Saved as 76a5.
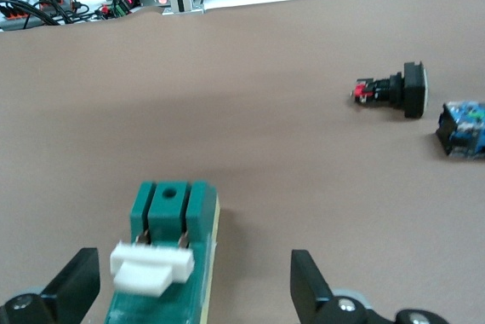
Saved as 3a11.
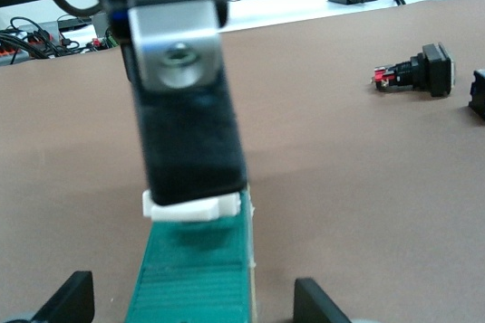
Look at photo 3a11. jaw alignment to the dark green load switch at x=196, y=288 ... 0.3 cm right, 1.9 cm up
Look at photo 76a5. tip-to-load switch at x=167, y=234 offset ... 1.6 cm left, 1.0 cm up, 1.9 cm forward
